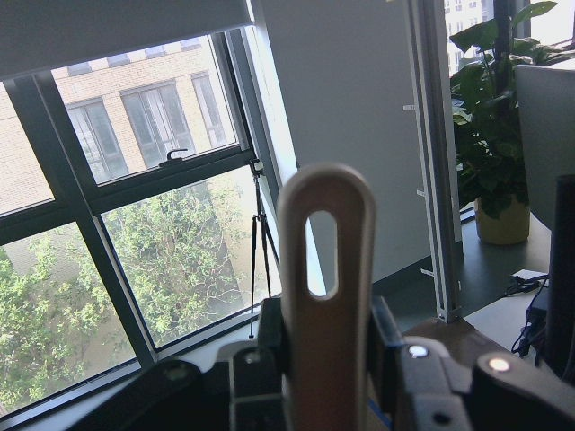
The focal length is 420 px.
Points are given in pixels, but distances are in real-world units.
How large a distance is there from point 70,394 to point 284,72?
5.906 ft

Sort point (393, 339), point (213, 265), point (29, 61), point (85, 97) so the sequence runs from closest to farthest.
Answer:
point (393, 339) < point (29, 61) < point (85, 97) < point (213, 265)

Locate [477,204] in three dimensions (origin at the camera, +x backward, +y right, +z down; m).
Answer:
(-2.338, 1.020, -0.058)

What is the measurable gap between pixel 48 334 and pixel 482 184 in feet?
7.269

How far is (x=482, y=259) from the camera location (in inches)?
88.27

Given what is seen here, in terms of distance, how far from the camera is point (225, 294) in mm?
2226

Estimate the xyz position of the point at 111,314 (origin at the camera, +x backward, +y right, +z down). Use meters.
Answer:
(-2.008, -0.874, 0.480)

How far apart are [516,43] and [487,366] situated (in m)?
2.396

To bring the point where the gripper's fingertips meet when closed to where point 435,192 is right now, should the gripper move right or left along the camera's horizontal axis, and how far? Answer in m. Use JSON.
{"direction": "right", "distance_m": 0.211}

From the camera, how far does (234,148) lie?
2.030 meters

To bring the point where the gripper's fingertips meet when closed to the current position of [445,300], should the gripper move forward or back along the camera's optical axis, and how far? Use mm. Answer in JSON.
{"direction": "forward", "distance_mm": 578}

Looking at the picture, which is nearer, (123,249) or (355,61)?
(355,61)

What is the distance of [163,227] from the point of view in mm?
1994

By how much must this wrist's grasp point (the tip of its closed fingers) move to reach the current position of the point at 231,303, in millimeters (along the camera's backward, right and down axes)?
(-2095, -350, 441)

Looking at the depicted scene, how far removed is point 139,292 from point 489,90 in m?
2.028

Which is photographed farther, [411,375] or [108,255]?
[108,255]

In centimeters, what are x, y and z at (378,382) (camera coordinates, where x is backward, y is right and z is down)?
(-12.9, 2.6, 5.1)

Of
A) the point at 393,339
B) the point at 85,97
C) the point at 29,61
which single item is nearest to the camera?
the point at 393,339

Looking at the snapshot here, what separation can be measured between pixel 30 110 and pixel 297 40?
1.074m

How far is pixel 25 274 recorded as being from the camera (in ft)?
5.956

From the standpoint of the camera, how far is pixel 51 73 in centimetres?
164.3

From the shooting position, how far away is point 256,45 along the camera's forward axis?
173.7cm

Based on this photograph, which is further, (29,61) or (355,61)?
(355,61)

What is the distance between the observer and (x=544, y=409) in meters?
0.088

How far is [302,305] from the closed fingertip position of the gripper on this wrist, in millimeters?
31

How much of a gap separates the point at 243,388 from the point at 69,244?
200.6 cm

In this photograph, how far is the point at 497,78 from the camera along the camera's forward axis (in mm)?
2113
